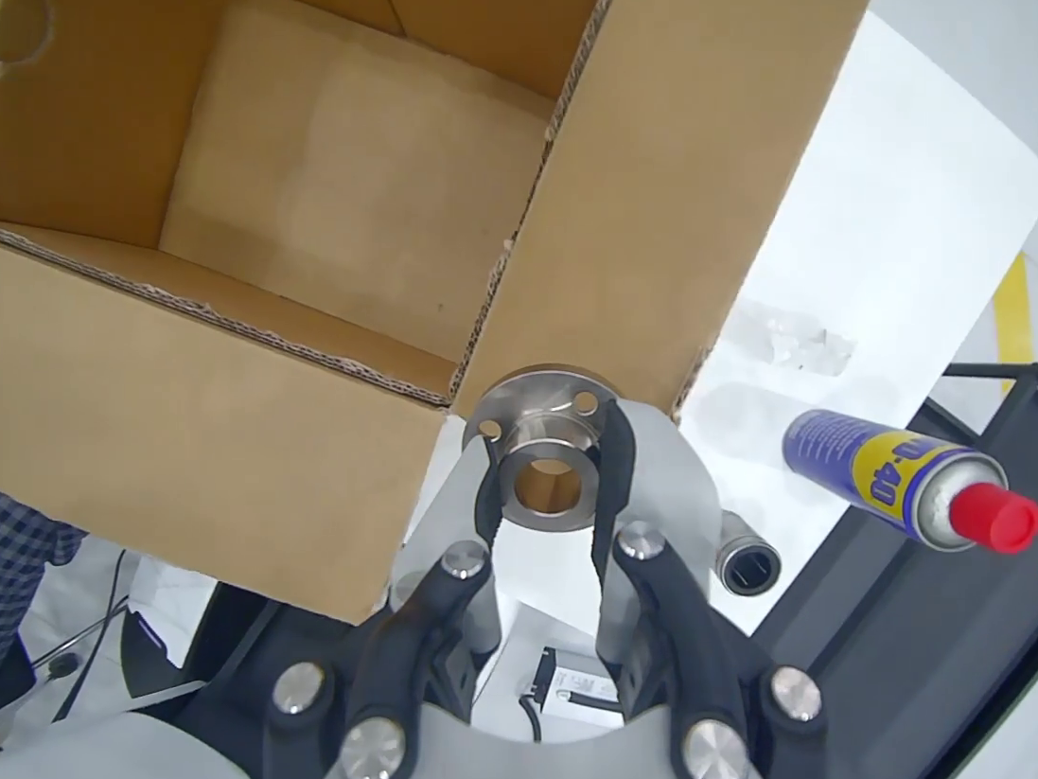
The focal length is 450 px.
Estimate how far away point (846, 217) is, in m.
0.374
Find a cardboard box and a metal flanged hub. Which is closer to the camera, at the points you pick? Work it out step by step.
Cardboard box: pixel (277, 211), depth: about 35.4 cm
Metal flanged hub: pixel (542, 419), depth: about 12.8 cm
Comparison: 12.8 < 35.4
Answer: metal flanged hub
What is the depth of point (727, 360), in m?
0.399
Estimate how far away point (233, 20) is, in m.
0.316
